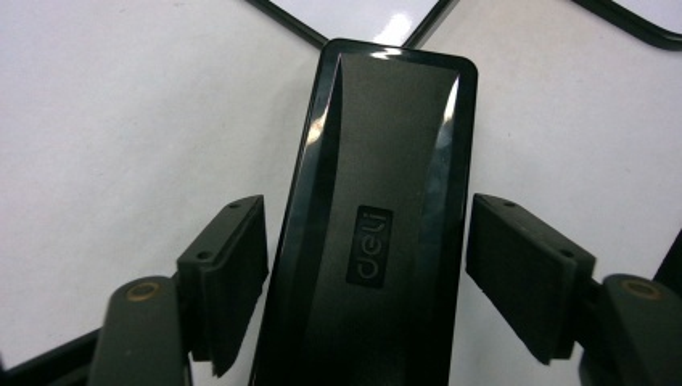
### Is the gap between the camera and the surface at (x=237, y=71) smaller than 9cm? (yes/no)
no

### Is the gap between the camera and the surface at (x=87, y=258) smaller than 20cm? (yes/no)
yes

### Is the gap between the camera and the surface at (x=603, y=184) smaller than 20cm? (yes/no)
yes

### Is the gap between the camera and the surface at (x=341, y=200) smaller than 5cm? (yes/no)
no

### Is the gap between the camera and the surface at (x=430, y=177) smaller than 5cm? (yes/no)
no

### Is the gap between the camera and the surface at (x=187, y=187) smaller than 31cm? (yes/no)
yes

